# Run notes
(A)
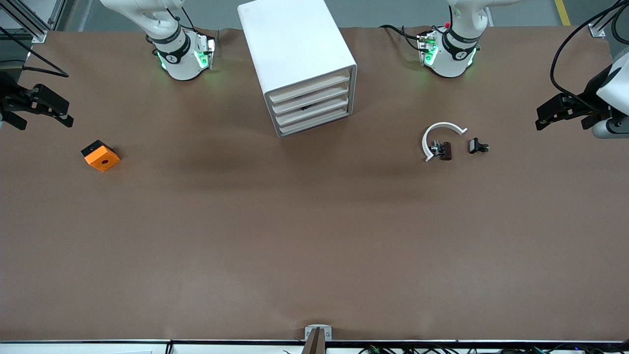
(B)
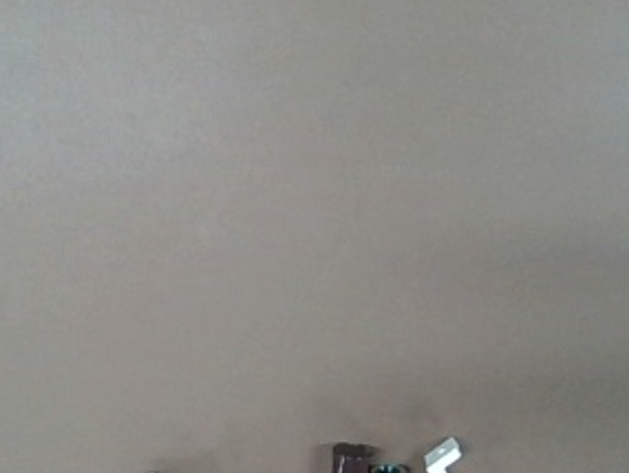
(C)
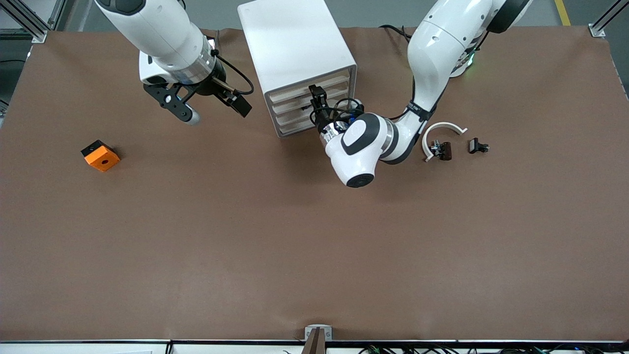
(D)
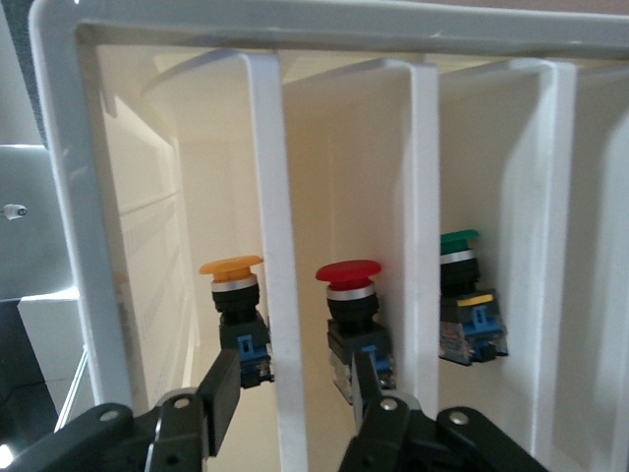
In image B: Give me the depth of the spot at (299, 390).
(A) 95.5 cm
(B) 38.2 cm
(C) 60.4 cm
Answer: C
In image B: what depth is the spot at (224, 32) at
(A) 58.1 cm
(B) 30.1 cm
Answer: A
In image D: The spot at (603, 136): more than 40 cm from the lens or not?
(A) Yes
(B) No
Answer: B
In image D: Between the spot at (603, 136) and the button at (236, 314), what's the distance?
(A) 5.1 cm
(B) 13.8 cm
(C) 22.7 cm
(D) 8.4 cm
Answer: C
